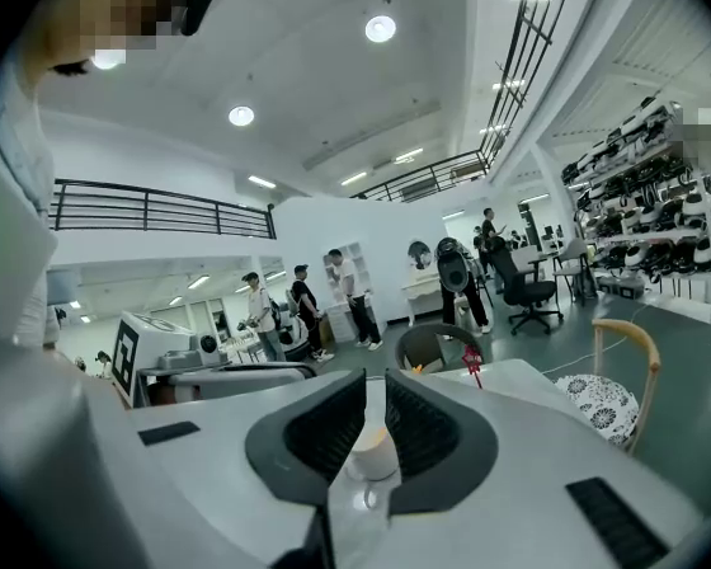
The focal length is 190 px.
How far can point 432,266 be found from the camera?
3.356 m

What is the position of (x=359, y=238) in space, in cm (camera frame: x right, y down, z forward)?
(8.4, -93.9, 381.2)

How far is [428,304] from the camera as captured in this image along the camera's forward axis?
11.073ft

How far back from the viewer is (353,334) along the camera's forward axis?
368.8cm

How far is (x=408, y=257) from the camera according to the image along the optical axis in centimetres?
352.5

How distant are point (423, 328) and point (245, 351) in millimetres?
3739

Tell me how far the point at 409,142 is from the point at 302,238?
17.965 feet

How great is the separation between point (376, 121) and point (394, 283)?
5.173m

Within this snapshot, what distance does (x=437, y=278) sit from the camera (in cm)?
311.8

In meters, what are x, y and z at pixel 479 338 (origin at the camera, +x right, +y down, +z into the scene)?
(1.500, 0.678, 2.034)

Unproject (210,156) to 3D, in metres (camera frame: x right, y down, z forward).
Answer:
(-3.573, -3.003, 3.522)

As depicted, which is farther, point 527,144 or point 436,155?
point 436,155

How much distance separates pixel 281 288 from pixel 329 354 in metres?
3.927

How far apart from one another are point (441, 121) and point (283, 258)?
21.960 ft

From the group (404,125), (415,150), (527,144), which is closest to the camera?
(527,144)

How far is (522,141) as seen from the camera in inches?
78.02

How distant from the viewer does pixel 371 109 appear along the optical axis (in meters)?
4.319

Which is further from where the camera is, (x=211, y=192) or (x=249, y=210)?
(x=249, y=210)

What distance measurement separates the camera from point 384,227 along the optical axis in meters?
3.645

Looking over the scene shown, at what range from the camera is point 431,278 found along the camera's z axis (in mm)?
3185

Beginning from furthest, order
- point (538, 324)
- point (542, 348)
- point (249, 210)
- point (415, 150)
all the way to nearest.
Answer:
point (415, 150), point (249, 210), point (538, 324), point (542, 348)

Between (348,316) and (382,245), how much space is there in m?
1.542

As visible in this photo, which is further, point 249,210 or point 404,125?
point 404,125
